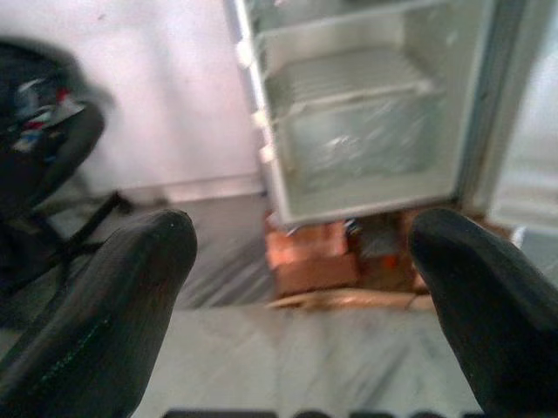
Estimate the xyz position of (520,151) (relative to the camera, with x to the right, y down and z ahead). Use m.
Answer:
(0.421, -0.096, 0.623)

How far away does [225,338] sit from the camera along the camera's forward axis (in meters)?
0.915

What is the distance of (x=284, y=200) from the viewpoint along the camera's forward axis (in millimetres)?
816

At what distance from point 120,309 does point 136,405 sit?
0.078 feet

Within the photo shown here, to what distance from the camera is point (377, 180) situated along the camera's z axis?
35.76 inches

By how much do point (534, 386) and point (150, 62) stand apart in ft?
3.758

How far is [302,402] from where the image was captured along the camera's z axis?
0.774 meters

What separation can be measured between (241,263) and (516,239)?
0.746m

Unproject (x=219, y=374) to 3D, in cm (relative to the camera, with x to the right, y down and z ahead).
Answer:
(-14.4, 40.3, 84.8)

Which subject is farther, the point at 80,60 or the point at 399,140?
the point at 80,60

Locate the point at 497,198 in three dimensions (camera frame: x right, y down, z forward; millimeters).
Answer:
(409, -13, 669)

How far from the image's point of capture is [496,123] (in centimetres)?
63.1

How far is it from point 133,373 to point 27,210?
90.4cm

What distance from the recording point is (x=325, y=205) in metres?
0.875

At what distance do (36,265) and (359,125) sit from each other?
2.717ft

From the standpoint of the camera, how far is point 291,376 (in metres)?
0.819

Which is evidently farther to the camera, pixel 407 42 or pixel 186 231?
pixel 407 42

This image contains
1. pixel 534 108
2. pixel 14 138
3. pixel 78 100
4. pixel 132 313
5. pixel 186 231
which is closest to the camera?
pixel 132 313

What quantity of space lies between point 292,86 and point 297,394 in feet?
2.291

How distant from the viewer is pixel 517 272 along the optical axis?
0.067m

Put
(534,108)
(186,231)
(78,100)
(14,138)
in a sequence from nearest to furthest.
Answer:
(186,231)
(534,108)
(14,138)
(78,100)

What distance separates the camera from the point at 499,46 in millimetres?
589
